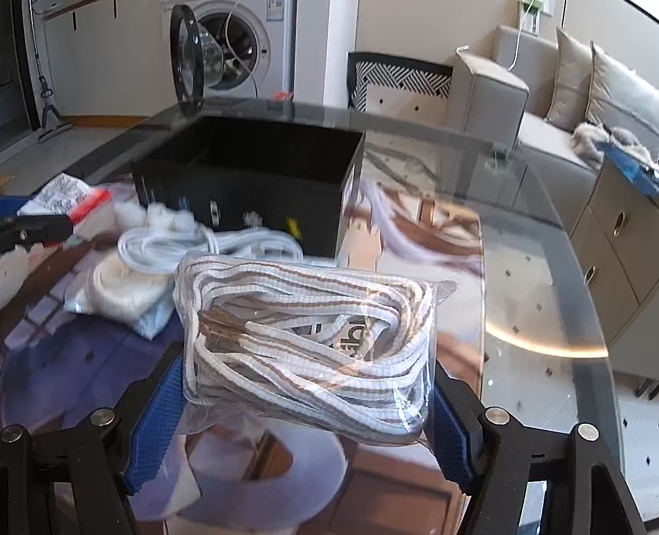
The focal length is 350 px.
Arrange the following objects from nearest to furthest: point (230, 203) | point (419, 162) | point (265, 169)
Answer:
point (230, 203) < point (265, 169) < point (419, 162)

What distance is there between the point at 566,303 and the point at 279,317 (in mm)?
284

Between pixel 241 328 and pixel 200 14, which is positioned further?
pixel 200 14

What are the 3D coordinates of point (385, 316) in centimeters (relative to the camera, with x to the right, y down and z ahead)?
(1.7, 1.5, 10.2)

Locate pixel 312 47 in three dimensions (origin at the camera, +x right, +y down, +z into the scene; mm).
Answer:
(-46, -827, 1105)

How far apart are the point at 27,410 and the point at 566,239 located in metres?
0.53

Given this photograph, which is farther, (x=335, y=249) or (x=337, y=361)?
(x=335, y=249)

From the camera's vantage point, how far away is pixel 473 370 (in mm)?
208

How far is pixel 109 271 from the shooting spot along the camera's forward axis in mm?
189

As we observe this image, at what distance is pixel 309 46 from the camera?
1102 mm

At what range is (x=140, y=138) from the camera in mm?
458

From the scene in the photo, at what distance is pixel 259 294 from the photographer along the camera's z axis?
0.370ft

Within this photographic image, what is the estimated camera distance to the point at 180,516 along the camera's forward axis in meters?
0.12

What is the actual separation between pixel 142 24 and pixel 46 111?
3.415ft

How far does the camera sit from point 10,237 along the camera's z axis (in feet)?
0.42

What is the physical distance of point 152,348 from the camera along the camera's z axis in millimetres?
198

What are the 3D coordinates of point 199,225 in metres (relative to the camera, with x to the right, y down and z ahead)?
(-0.103, -0.034, 0.260)

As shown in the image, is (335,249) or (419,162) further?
(419,162)

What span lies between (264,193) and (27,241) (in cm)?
16.3

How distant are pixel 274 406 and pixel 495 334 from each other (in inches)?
7.86

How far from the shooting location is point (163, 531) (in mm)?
117

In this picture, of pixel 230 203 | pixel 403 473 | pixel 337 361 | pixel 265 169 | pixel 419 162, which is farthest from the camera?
pixel 419 162

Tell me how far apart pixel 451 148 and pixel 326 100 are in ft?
2.99
